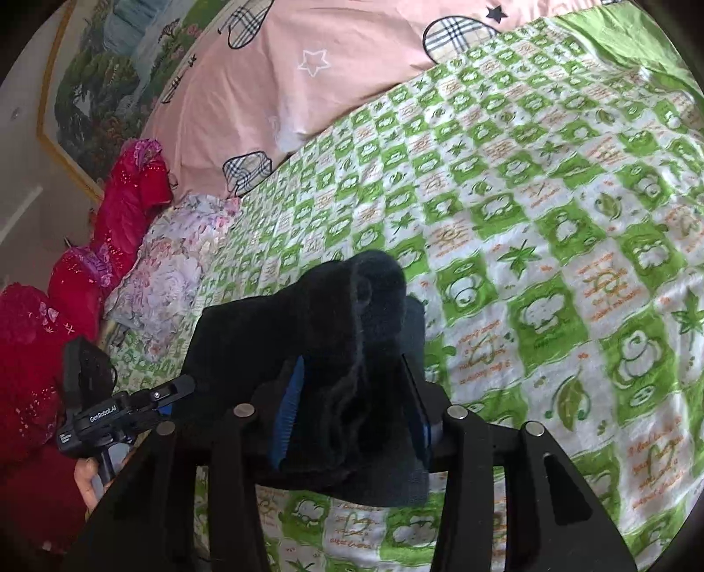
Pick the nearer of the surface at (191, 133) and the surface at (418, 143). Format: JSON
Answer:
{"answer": "surface at (418, 143)"}
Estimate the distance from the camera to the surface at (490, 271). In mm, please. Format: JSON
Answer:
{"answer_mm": 154}
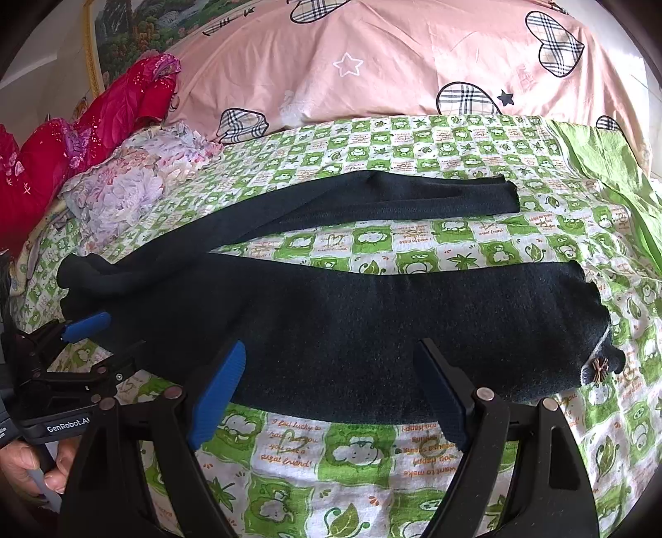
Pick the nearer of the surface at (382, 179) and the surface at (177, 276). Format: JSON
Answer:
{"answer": "surface at (177, 276)"}
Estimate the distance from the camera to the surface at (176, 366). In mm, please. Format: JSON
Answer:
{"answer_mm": 170}
